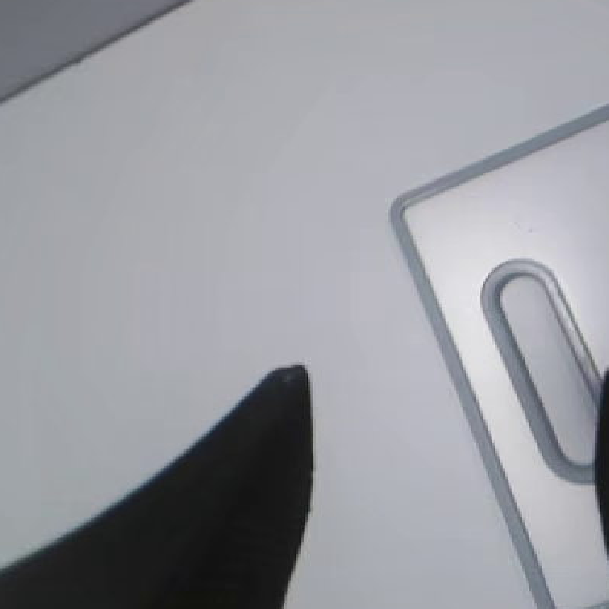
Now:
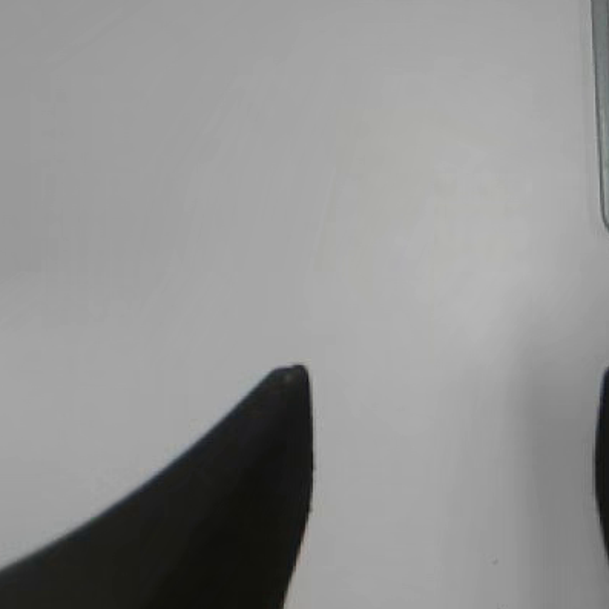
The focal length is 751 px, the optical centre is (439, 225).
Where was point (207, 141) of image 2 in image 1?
out of view
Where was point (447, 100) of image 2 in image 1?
[360, 530]
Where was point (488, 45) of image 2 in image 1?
[381, 463]
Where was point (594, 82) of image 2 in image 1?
[488, 473]
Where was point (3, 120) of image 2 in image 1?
out of view
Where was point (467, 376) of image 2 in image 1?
out of view
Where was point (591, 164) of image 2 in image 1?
[513, 559]
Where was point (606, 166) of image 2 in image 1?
[526, 560]
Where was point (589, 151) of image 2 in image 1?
[506, 545]
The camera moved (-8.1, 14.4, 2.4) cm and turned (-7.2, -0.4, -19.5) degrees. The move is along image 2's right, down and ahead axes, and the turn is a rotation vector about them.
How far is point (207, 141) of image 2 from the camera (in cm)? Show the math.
In image 1: out of view, so can't triangulate
Depth ~ 38.7 cm
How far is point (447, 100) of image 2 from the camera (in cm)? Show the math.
In image 1: (360, 530)
Lens distortion: small
Corrected for the turn = (360, 530) rotated by (7.2, 0.4, 19.5) degrees = (290, 386)
Parallax in y = 386 - 100 = 286 px
Pixels from centre = 386 - 225 = 161 px
Depth = (focal length * move down - pixels from centre * move ahead) / parallax = (751 * 14.4 - 161 * 2.4) / 286 = (10814.4 - 386.4) / 286 = 10428 / 286 = 36.5 cm
